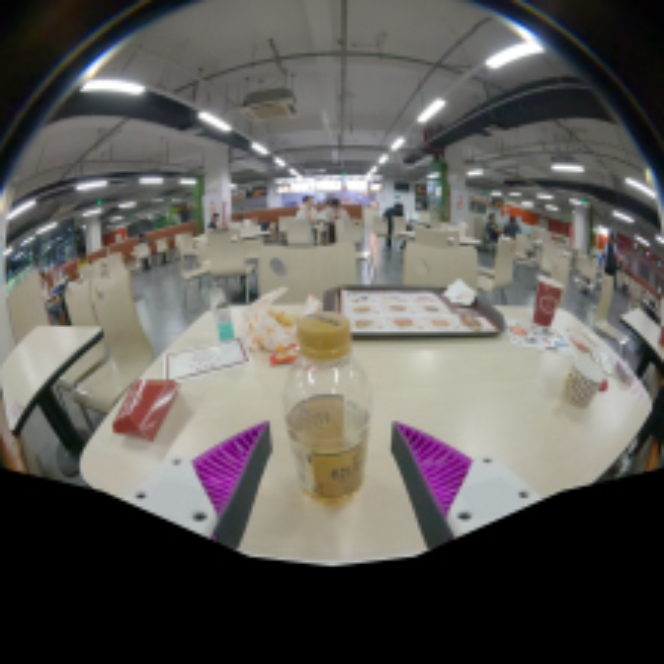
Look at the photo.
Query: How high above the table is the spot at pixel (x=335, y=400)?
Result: about 0.142 metres
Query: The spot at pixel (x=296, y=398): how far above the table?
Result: about 0.140 metres
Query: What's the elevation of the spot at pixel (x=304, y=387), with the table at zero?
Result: about 0.147 metres
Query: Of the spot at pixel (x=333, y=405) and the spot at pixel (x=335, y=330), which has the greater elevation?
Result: the spot at pixel (x=335, y=330)
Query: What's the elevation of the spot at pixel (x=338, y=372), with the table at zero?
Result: about 0.155 metres
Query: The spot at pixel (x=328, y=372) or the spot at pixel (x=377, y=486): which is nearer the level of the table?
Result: the spot at pixel (x=377, y=486)
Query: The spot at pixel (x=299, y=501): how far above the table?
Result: about 0.000 metres
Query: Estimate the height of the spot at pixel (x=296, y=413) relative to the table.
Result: about 0.131 metres
